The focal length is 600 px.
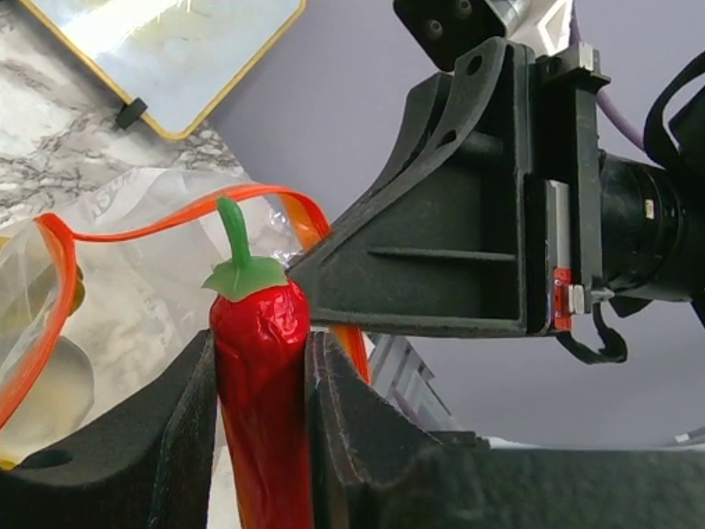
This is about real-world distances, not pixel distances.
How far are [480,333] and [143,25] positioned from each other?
476mm

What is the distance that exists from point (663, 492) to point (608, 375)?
77.4 centimetres

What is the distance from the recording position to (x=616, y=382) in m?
0.743

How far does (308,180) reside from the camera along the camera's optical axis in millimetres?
743

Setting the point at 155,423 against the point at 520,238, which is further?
the point at 520,238

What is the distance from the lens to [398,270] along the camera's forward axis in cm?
19.2

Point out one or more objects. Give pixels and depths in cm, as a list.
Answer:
- chili [262,394]: 13.7 cm

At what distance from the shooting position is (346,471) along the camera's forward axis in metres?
0.067

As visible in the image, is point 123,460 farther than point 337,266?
No

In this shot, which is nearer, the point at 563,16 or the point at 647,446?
the point at 563,16

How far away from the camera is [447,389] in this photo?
2.659ft

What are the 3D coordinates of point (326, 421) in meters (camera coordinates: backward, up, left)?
(-0.089, -0.023, 0.004)

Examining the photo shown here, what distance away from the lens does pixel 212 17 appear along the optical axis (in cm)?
56.2

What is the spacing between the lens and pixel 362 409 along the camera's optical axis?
0.093 metres

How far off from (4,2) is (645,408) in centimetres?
80.5

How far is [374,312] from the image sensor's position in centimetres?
18.5

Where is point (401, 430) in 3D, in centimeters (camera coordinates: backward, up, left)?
(-8.5, -2.3, -0.7)

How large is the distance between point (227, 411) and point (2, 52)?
471 millimetres
